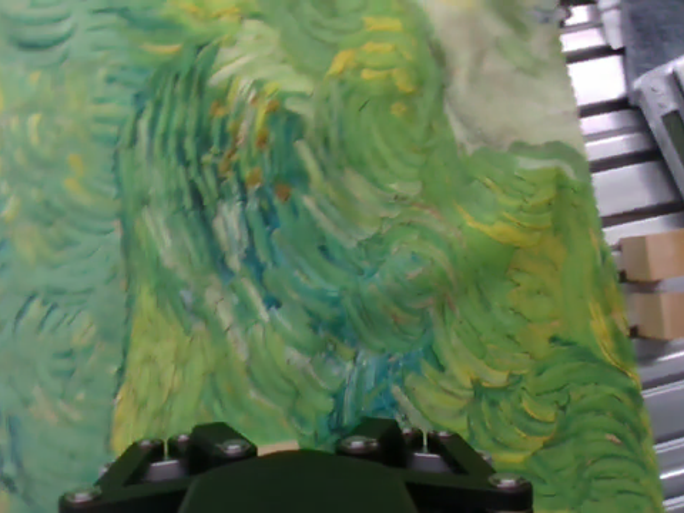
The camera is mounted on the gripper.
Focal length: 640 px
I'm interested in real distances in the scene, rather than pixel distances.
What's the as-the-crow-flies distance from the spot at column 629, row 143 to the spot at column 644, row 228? 5.8 cm
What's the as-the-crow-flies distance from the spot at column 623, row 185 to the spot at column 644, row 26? 10.4 cm
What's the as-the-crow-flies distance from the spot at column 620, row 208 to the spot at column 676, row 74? 9.0 cm
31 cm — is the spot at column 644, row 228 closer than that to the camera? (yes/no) No
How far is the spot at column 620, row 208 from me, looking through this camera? 44.1 cm
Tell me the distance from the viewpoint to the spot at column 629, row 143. 43.9 cm
